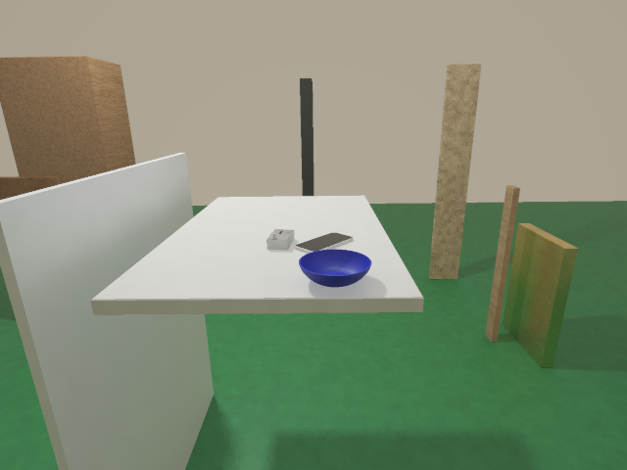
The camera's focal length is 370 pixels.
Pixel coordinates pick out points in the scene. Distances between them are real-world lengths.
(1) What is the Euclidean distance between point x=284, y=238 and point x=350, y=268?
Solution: around 203 millimeters
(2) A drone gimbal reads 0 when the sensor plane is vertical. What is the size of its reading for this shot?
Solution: around 18°
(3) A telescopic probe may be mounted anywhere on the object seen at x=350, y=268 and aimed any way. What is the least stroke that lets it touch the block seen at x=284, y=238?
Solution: around 130 millimeters
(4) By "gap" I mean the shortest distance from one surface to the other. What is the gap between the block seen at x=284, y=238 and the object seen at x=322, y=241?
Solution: around 13 millimeters
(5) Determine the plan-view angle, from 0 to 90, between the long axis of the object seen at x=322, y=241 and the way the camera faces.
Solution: around 44°
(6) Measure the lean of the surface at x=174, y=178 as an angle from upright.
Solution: around 0°
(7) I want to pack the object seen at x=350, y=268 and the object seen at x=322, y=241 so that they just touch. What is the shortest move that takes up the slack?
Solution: around 78 millimeters
